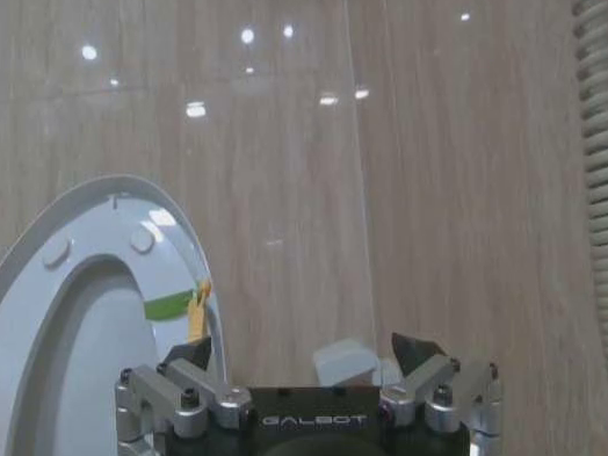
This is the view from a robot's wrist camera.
> delta depth the lid at (55, 330) vs pixel (494, 13) in inches?
6.3
> Tell me the distance from the viewpoint to pixel (153, 306). I need it in inches.
20.4
> depth check: pixel (101, 341) vs pixel (533, 22), which is farther
pixel (101, 341)
> How far away from the viewer does pixel (176, 124) sit in inches?
34.0
> how far away is the lid at (55, 330) from pixel (101, 341)
I need it in inches.
2.5
> Looking at this photo, what's the depth of pixel (367, 354) in inches?
28.6
> Would you say pixel (267, 78) sits under 20 in away from the camera? (Y/N)
N
> Distance from pixel (176, 124) to pixel (267, 78) in inches?
8.9
